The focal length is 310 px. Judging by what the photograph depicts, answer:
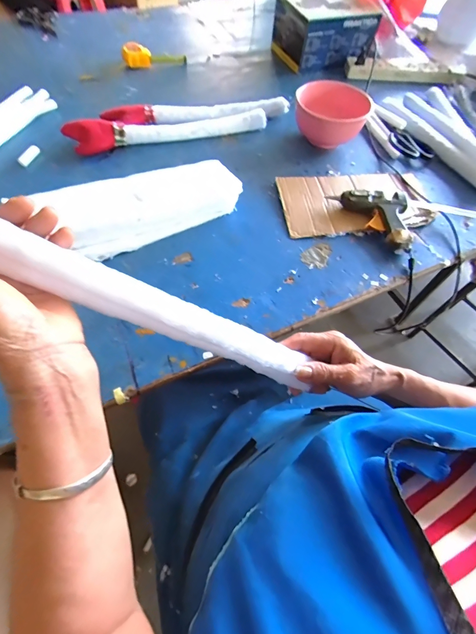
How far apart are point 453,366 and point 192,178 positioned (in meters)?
1.098

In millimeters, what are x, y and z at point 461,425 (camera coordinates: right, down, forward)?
(162, 79, 221)

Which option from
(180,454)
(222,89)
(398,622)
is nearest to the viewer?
(398,622)

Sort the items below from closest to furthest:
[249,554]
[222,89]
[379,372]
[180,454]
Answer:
1. [249,554]
2. [379,372]
3. [180,454]
4. [222,89]

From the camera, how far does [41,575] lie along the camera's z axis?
184 mm

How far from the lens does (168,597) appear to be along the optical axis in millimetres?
305

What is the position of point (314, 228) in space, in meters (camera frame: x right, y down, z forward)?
(0.127, -0.147, 0.510)

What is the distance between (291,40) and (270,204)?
57.2cm

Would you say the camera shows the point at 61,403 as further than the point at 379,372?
No

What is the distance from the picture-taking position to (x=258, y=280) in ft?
1.516

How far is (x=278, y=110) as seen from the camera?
2.195 ft

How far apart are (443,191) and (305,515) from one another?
25.40 inches

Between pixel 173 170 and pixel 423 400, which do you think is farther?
pixel 173 170

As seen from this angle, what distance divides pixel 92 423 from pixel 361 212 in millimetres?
514

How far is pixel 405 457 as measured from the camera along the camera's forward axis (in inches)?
7.24

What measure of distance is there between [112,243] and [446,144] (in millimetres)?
679

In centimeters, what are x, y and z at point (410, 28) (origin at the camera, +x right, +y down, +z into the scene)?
(50.0, -83.7, 88.6)

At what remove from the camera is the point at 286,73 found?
795mm

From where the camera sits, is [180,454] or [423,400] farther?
[180,454]

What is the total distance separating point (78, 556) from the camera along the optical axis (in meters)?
0.191

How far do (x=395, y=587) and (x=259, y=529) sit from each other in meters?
0.078

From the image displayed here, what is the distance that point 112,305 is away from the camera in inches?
9.13

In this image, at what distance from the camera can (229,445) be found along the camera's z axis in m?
0.390
